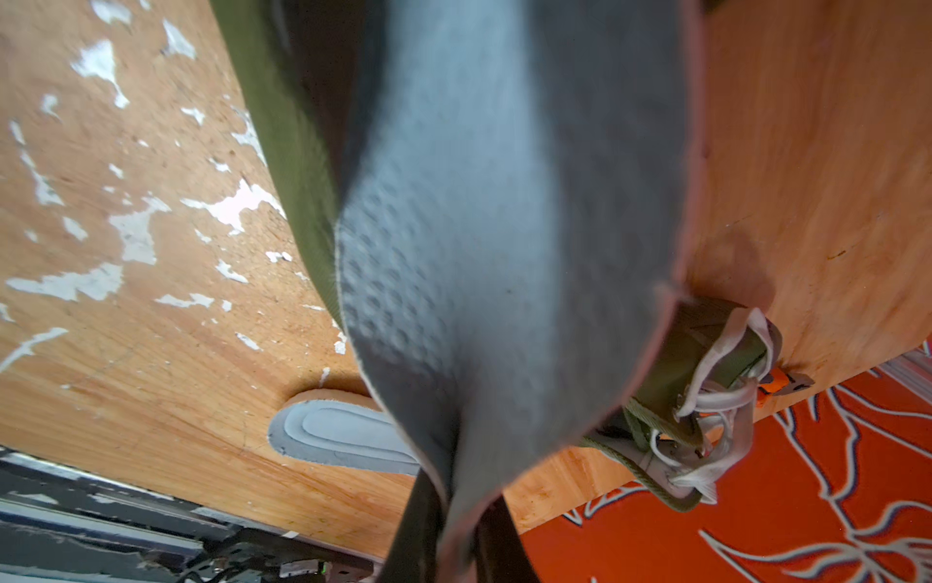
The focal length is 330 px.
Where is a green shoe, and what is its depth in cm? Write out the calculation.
Position in the image: (720, 351)
Opposite edges: (641, 482), (761, 311)
Span in pixels = sqrt((761 - 641)**2 + (482 - 311)**2) = 209 px
Physical span ~ 12.3 cm
Distance = focal length * physical span / span in pixels = 330 * 12.3 / 209 = 19.4 cm
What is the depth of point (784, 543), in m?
0.416
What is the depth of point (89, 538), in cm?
23.3
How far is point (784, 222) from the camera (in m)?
0.219
